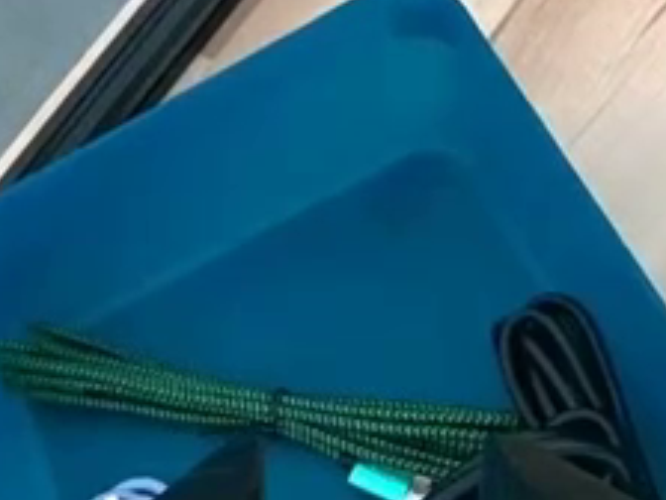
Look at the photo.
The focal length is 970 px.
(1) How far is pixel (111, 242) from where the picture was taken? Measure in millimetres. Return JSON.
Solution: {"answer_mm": 300}
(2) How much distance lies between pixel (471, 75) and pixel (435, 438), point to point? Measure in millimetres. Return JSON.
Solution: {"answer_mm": 101}
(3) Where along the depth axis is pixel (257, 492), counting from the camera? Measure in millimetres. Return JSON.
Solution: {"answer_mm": 90}
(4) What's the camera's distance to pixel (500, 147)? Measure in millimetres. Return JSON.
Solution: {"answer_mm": 283}
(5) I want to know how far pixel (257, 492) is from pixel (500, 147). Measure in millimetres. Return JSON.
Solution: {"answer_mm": 207}
